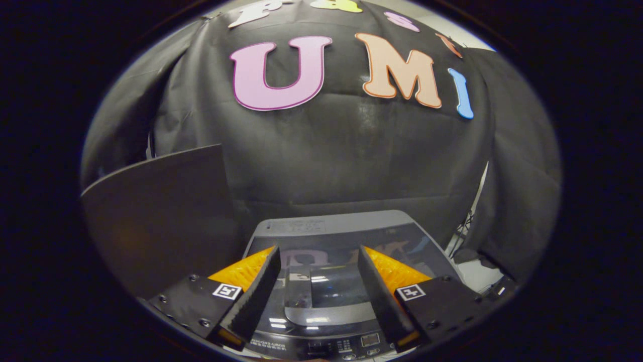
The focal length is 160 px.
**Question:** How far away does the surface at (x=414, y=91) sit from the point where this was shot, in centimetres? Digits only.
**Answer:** 36.0

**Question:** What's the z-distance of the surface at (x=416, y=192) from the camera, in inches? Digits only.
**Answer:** 19.1

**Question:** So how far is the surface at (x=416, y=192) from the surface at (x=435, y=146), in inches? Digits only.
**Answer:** 7.3

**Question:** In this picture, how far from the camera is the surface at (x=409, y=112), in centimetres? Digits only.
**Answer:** 38.5

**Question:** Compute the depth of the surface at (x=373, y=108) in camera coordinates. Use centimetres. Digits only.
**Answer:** 37.8

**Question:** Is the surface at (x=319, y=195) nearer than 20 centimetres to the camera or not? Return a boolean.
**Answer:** False

